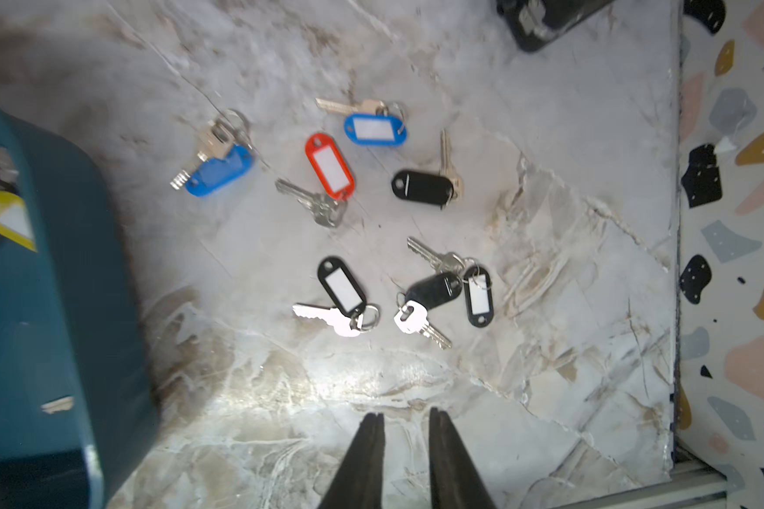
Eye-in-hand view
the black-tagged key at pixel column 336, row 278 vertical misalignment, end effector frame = 2.4 cm down
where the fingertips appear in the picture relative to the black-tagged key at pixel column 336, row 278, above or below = below
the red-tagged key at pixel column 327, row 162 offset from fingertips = 6.1 cm to the left, then 5.1 cm up, then 16.1 cm forward
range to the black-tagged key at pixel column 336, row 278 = 22.4 cm
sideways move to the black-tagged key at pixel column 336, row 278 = 5.6 cm to the left
